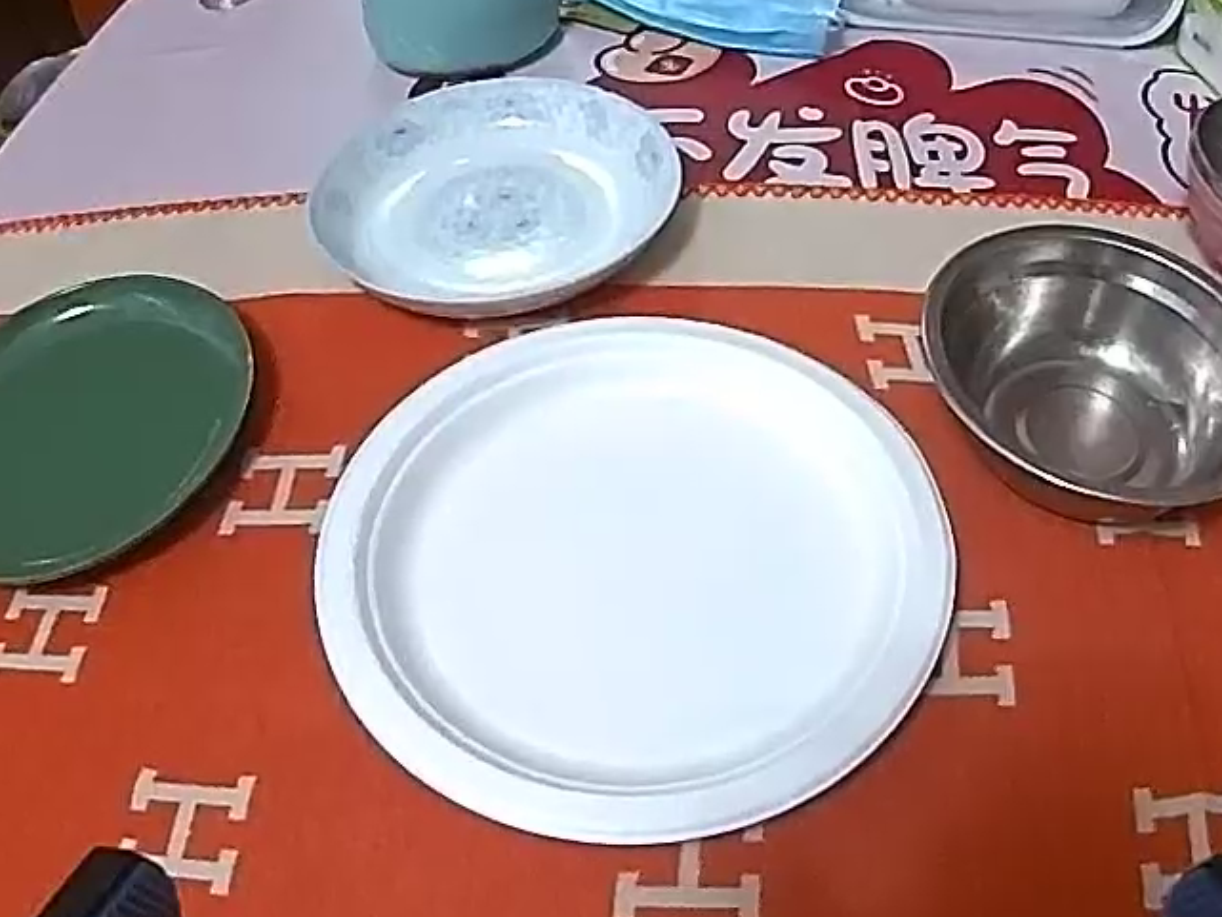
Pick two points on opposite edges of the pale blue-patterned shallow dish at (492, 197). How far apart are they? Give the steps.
Actual size ~ 17.8 cm
Edges: (313, 235), (679, 162)
Size in pixels = sqrt((679 - 313)**2 + (235 - 162)**2) = 373 px
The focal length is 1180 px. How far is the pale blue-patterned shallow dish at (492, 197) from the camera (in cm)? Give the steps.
Depth = focal length * actual size / size in pixels = 1180 * 17.8 / 373 = 56.3 cm
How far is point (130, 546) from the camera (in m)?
0.426
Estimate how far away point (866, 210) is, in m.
0.560
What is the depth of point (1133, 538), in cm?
43.8
